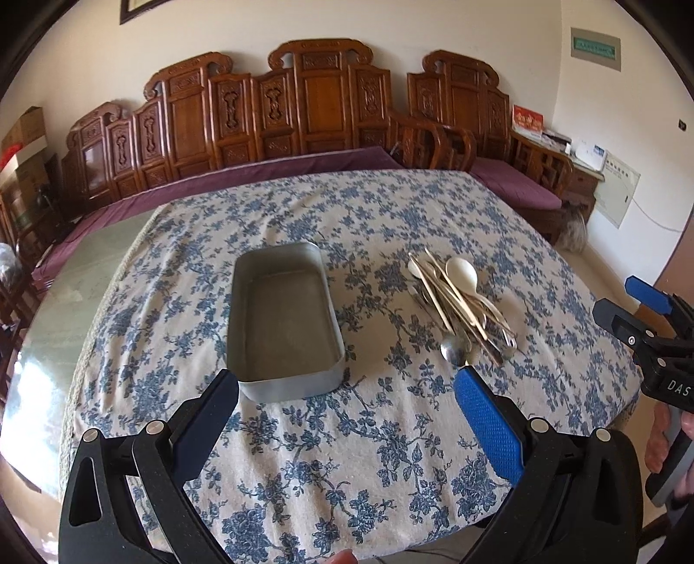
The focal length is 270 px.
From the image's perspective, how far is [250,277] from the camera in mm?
388

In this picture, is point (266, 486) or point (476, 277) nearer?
point (266, 486)

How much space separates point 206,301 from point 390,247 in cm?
31.9

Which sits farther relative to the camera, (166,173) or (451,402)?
(166,173)

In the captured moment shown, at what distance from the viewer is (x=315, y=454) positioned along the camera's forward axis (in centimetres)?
23.0

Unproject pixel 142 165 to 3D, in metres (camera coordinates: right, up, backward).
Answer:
(-1.126, 0.718, -1.015)

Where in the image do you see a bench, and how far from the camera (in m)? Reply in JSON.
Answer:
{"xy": [318, 108], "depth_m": 1.082}

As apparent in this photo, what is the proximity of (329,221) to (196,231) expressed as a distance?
11.75 inches

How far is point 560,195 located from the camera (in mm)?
990

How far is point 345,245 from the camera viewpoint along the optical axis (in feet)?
1.519

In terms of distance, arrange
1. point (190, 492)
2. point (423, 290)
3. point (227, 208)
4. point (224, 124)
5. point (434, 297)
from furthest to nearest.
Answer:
1. point (224, 124)
2. point (227, 208)
3. point (423, 290)
4. point (434, 297)
5. point (190, 492)

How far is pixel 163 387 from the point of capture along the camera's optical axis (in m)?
0.269

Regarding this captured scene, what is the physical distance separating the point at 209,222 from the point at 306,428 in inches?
19.77

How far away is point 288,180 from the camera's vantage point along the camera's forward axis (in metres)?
0.673

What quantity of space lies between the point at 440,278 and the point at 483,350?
0.418ft

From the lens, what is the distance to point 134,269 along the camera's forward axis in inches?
17.09

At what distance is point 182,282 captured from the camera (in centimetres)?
40.0

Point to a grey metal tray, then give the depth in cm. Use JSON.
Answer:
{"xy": [284, 319], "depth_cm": 34.9}

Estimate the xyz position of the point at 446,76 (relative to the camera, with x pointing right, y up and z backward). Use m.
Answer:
(0.555, 1.212, -1.023)
